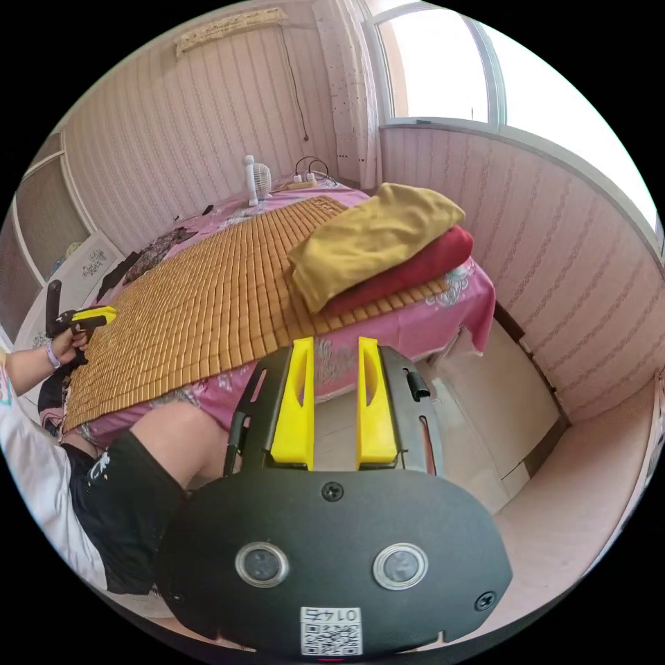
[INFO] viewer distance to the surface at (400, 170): 42.4in.
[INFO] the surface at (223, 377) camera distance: 13.2in.
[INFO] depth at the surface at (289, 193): 37.9in.
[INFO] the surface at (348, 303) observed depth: 13.8in.
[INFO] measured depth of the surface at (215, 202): 53.3in.
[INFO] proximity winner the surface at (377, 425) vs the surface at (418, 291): The surface at (377, 425).
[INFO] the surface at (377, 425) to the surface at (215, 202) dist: 84.5in.
